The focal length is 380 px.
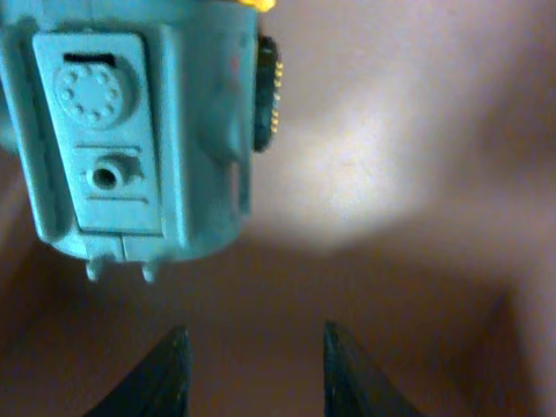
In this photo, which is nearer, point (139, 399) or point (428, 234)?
point (139, 399)

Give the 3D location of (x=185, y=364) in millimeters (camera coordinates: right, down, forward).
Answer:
(-22, 38, 89)

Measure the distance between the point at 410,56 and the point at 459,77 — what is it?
18 mm

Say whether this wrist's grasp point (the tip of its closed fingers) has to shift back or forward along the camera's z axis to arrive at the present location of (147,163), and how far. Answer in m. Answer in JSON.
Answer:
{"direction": "back", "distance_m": 0.030}

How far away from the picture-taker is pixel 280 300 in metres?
0.17

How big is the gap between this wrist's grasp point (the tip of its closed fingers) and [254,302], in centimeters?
7.2

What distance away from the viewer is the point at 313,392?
158mm

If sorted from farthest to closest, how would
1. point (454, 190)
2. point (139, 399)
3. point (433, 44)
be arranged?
point (454, 190)
point (433, 44)
point (139, 399)

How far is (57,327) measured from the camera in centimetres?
14.0

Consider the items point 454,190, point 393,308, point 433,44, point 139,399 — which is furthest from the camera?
point 393,308

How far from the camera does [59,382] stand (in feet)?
0.40

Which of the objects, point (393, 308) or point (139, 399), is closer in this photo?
point (139, 399)

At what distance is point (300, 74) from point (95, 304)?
0.416 ft

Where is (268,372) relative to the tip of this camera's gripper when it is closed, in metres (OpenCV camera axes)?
(0.004, 0.035, 0.065)

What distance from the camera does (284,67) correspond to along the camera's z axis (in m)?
0.12

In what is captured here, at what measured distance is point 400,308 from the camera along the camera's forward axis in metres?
0.17

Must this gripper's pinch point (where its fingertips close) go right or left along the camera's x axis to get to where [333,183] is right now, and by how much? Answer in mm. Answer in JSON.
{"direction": "right", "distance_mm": 29}

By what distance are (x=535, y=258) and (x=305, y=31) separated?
12.7 cm

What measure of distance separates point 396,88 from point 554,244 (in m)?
0.09

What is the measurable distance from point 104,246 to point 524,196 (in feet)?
0.48

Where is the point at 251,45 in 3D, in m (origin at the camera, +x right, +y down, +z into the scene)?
(-0.005, -0.031, 0.071)

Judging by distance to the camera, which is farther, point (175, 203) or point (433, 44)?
point (433, 44)

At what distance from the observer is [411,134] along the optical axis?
0.14m

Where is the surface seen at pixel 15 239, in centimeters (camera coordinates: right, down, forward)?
(-8.7, 1.0, 11.7)

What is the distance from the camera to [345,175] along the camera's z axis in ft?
0.47

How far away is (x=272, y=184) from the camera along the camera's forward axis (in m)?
0.14
